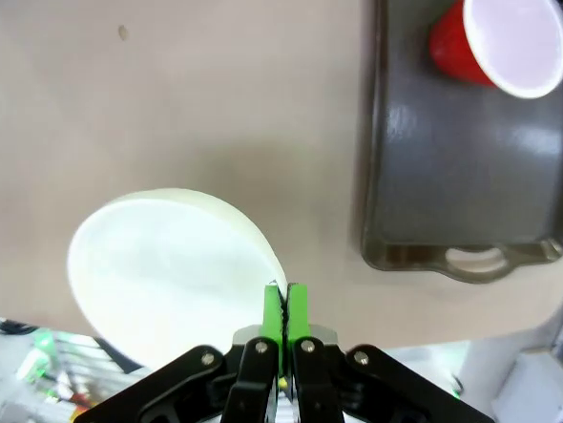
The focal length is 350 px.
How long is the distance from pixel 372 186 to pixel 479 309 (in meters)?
0.230

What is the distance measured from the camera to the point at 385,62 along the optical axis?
290 mm

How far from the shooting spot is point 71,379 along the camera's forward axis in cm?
58.6

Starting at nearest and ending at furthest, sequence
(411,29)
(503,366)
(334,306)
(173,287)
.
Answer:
1. (173,287)
2. (411,29)
3. (334,306)
4. (503,366)

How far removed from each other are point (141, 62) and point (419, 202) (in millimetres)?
305

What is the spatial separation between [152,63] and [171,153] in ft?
0.292

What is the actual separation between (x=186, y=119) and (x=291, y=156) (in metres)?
0.104

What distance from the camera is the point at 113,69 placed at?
0.290 metres

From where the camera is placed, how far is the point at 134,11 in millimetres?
273

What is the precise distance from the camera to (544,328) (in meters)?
1.547

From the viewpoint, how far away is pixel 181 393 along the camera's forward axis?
0.087m

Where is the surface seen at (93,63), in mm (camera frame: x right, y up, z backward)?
(-185, 147, -287)

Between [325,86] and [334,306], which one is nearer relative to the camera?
[325,86]

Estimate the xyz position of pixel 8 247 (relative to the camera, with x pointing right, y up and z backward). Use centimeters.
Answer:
(-35.1, -4.6, -34.5)

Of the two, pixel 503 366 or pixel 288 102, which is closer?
pixel 288 102

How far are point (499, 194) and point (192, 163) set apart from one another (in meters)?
0.327

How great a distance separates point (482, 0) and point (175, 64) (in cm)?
26.1

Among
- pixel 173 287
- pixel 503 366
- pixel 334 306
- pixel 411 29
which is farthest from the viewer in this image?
pixel 503 366

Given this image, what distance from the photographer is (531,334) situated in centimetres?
155.4

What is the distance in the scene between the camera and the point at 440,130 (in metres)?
0.309

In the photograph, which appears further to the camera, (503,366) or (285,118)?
(503,366)

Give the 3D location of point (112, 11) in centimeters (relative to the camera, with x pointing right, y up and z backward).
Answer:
(-16.5, 19.5, -27.1)

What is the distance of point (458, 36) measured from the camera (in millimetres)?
203
